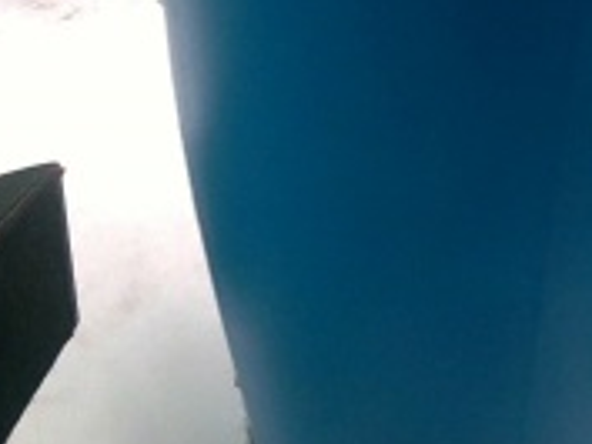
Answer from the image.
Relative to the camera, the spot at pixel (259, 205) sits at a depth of 6.2 cm.
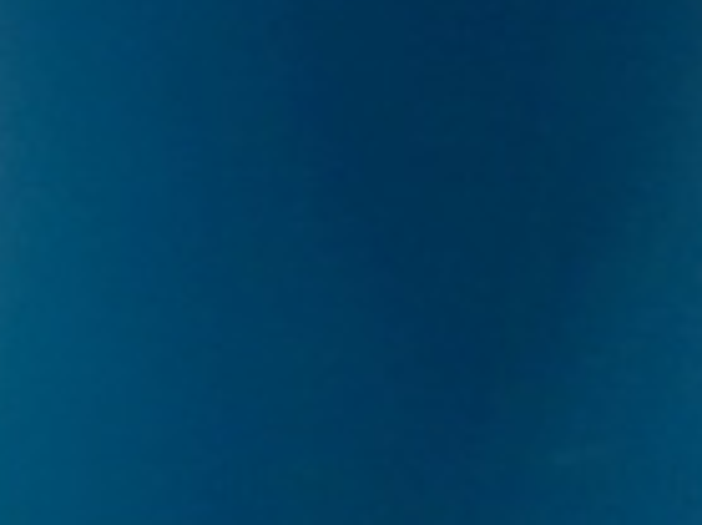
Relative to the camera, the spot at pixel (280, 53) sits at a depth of 4.3 cm.
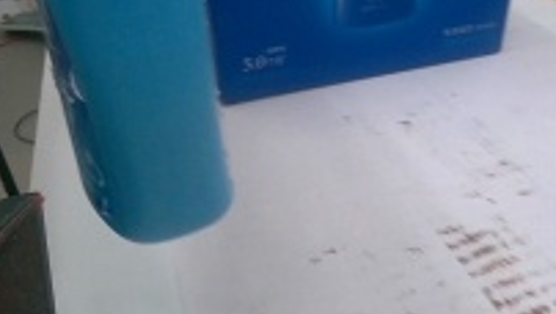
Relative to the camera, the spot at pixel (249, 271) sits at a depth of 32.5 cm.
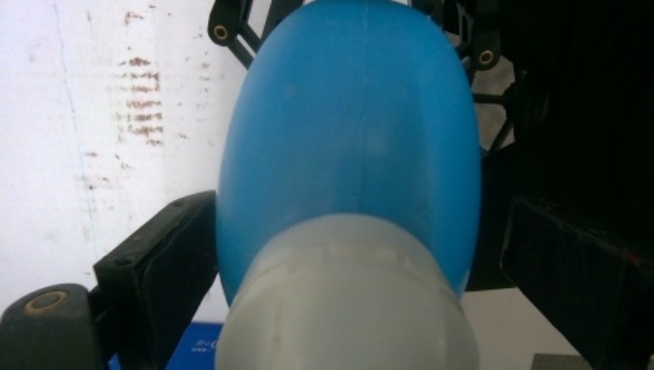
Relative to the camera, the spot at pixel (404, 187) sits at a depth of 7.5 cm.
